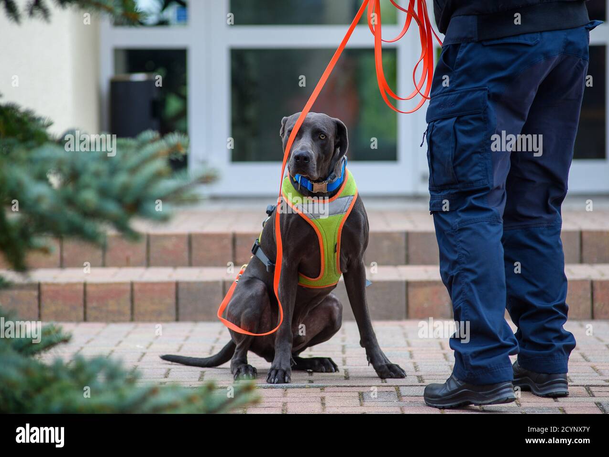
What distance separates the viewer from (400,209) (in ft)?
21.2

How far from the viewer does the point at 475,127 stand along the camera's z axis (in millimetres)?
2644

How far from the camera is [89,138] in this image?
154 cm

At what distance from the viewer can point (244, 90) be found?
23.4 feet

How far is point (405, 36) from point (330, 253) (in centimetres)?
425

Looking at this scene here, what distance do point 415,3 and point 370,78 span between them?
0.83m

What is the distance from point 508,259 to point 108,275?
2930mm

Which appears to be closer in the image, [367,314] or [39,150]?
[39,150]

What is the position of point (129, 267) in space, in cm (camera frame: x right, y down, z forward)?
(-128, 28, 521)

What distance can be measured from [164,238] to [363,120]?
108 inches

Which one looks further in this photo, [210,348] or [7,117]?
[210,348]

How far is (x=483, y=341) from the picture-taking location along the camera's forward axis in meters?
2.64

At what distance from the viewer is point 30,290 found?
473cm

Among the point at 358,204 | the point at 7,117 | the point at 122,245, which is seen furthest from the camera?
the point at 122,245

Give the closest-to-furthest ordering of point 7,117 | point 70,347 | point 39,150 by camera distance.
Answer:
1. point 39,150
2. point 7,117
3. point 70,347

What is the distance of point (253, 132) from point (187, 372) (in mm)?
4006

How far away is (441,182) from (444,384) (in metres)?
0.79

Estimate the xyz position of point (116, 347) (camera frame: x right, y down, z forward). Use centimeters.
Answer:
(-107, 67, 404)

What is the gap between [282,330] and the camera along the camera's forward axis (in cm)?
338

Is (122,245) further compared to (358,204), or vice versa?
(122,245)

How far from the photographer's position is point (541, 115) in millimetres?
2924

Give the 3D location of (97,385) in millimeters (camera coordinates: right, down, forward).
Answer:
(-414, 314, 1425)

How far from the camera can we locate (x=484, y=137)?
264cm
